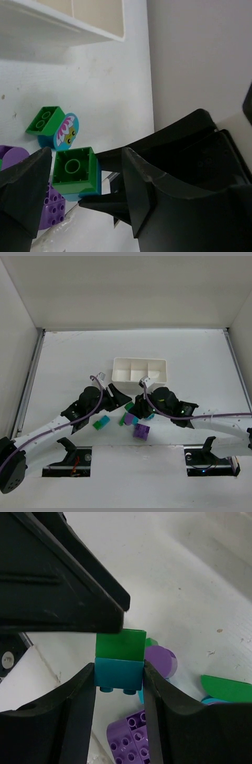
to reach the purple studded brick at pixel x=54, y=204 do the jaws go right? No.
Distance of the purple studded brick at pixel x=54, y=204 from the lens? Depth: 281 millimetres.
